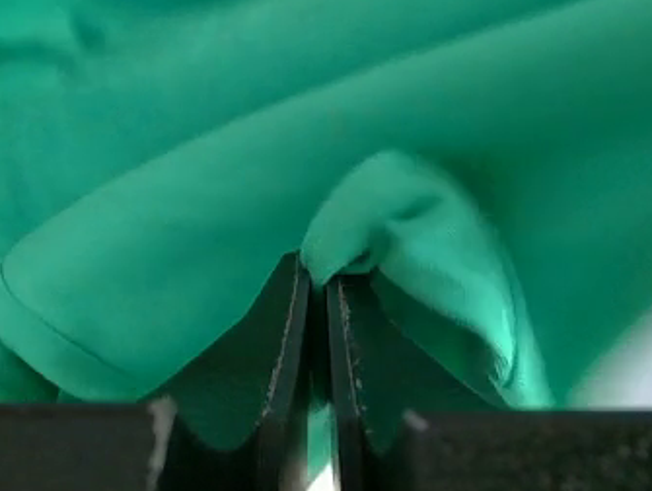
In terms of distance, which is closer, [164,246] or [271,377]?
[271,377]

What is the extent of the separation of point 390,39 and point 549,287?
57mm

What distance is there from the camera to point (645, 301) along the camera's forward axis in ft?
0.47

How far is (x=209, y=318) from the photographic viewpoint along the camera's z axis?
0.17 m

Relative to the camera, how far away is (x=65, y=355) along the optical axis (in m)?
0.17

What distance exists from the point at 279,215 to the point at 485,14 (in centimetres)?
5.4

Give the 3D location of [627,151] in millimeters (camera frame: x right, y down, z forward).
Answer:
(53, -17, 132)

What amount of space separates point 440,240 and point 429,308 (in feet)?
0.04

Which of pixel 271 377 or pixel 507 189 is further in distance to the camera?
pixel 507 189

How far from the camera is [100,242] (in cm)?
16.3

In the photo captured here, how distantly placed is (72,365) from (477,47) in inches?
4.45

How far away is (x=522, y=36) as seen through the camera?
12.5 cm

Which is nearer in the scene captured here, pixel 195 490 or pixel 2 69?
pixel 195 490

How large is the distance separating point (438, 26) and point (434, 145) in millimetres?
25

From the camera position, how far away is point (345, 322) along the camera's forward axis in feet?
0.35

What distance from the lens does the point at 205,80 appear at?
0.577ft

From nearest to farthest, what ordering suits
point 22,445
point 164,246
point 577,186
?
point 22,445
point 577,186
point 164,246

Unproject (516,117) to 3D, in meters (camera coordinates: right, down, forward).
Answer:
(0.033, -0.022, 0.129)

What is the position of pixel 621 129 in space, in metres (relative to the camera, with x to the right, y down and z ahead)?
(0.051, -0.020, 0.130)

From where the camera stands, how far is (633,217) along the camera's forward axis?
0.14 m

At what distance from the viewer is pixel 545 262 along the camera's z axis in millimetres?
142

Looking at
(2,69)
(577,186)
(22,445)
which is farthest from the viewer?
(2,69)

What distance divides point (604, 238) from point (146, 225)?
0.09 metres
